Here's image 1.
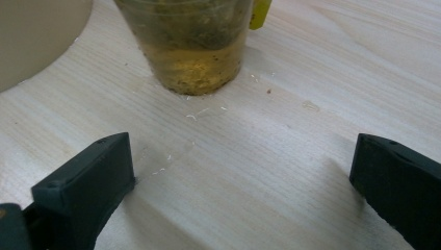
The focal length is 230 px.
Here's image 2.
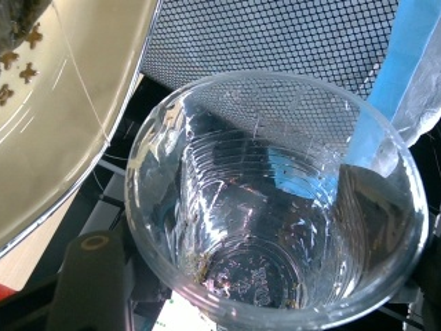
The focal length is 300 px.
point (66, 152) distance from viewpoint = 12.0 cm
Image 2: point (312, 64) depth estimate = 17.4 cm
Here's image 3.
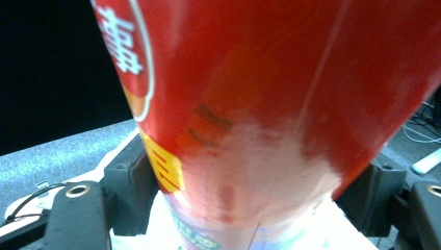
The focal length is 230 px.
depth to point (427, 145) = 157.7 cm
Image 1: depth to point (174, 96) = 12.5 cm
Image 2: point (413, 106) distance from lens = 15.0 cm
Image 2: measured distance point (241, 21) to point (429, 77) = 10.5 cm
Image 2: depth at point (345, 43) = 16.1 cm
